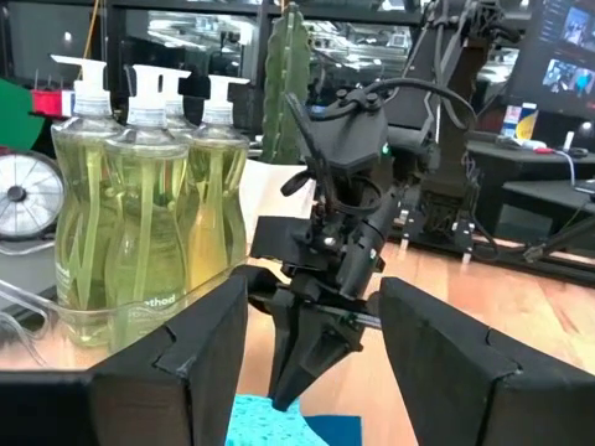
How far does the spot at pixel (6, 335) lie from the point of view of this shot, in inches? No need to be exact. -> 14 inches
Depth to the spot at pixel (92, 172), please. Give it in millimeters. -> 309 millimeters
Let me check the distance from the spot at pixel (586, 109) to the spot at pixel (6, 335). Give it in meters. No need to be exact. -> 1.74 meters
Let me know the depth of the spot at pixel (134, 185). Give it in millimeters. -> 304 millimeters
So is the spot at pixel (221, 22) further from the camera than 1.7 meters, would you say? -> yes
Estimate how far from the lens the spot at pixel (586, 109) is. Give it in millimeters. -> 1434 millimeters
